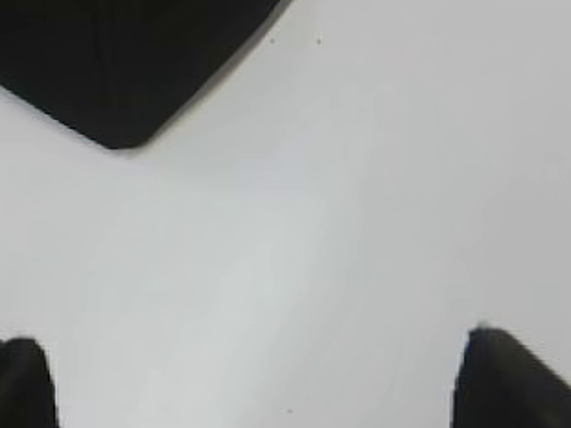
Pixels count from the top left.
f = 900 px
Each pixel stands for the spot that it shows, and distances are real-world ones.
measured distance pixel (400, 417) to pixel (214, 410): 7.0 cm
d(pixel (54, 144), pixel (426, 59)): 16.6 cm
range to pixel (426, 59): 40.3 cm
